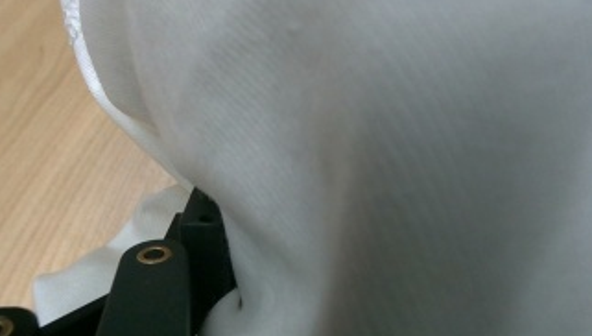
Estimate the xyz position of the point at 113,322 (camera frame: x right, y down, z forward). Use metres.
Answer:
(-0.029, 0.025, 0.061)

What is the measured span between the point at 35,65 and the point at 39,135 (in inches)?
1.65

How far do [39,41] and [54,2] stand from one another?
2.7cm

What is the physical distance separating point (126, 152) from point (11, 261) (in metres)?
0.064

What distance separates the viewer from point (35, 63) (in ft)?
0.641

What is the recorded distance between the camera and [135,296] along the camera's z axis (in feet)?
0.221

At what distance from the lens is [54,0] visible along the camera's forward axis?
21.3 cm

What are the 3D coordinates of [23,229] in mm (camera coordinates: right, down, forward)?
(-115, 26, 159)

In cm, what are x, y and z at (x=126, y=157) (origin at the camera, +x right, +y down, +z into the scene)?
(-7.7, -0.4, 17.6)

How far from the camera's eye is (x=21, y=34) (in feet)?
0.666

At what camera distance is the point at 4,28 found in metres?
0.204

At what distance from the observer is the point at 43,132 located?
0.179 m

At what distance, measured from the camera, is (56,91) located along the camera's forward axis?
0.189 meters

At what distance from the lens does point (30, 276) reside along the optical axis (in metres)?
0.152

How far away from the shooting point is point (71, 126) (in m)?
0.181
